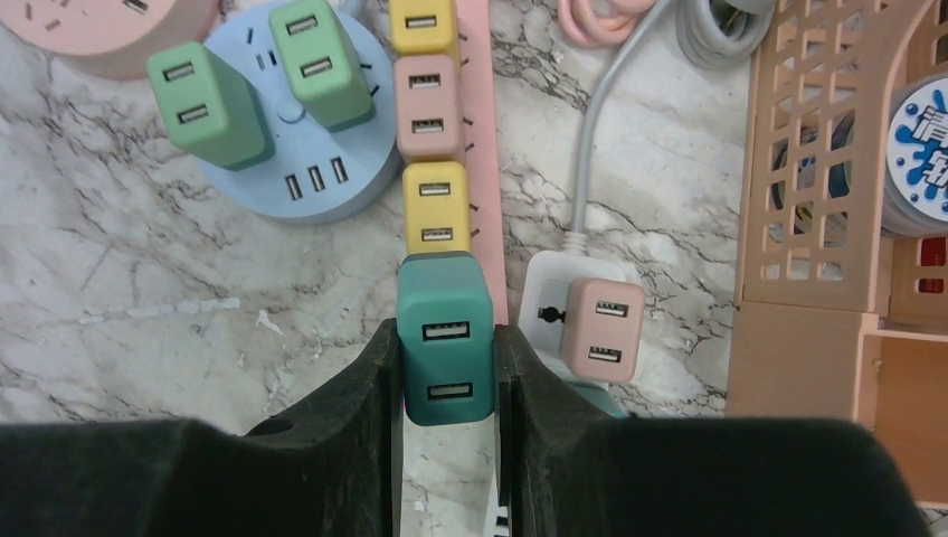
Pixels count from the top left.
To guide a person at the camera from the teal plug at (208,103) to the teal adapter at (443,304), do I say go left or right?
right
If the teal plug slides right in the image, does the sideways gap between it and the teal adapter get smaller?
yes
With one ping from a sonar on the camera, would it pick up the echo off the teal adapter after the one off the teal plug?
no
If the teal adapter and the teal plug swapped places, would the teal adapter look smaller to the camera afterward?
yes
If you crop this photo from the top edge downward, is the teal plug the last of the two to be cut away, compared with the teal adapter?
no
